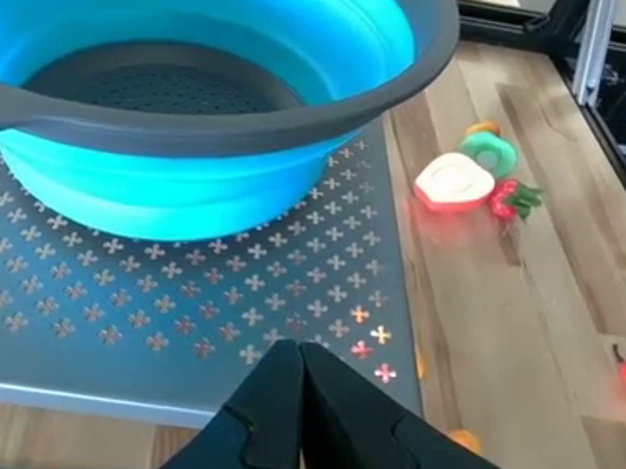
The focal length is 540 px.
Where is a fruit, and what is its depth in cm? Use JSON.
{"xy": [453, 185], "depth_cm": 46.1}
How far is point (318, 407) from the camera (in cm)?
8.3
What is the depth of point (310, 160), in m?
0.177
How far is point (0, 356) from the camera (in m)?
0.183
